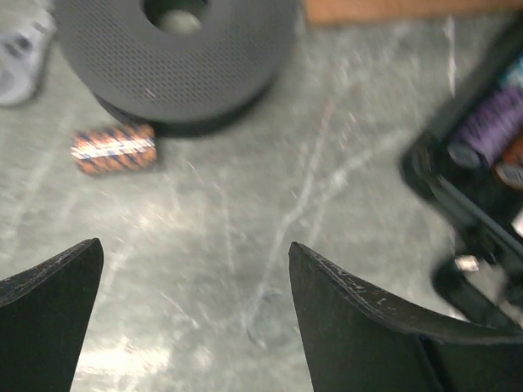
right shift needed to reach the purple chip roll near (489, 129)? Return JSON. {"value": true}
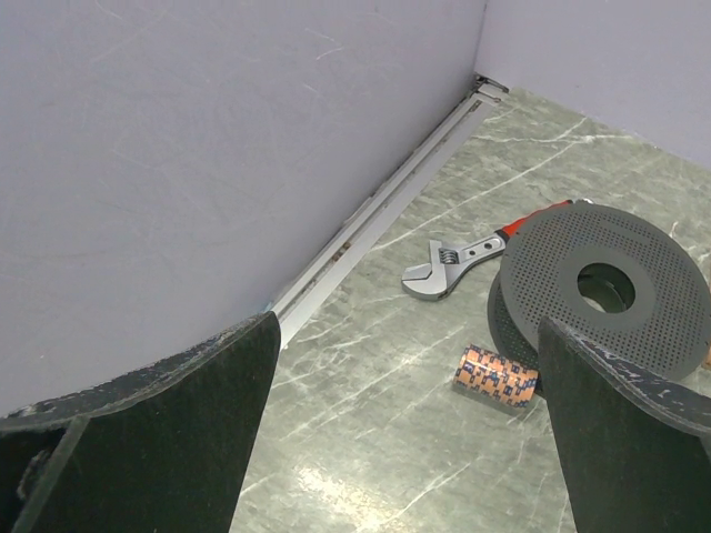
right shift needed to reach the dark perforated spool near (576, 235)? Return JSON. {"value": true}
